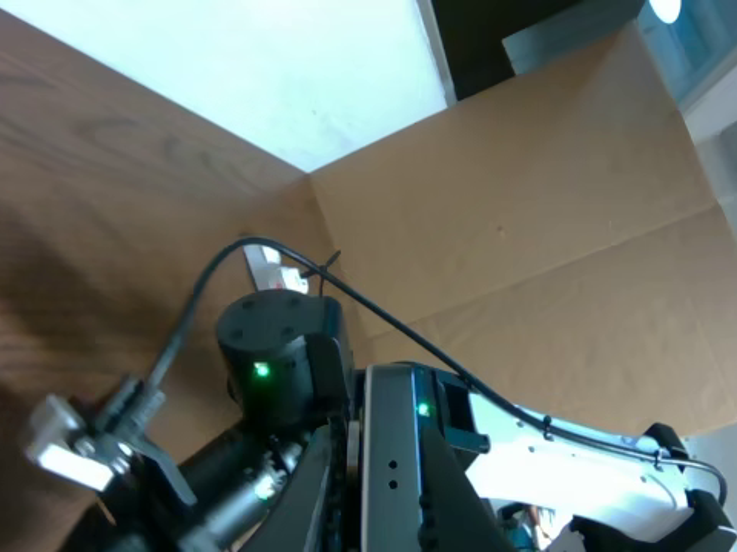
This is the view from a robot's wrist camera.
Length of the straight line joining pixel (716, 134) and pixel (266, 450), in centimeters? 345.6
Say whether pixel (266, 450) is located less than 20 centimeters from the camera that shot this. No
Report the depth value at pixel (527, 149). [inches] 40.4
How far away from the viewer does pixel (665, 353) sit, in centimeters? 95.3
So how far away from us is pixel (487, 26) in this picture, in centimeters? 85.8
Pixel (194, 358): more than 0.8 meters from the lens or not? No
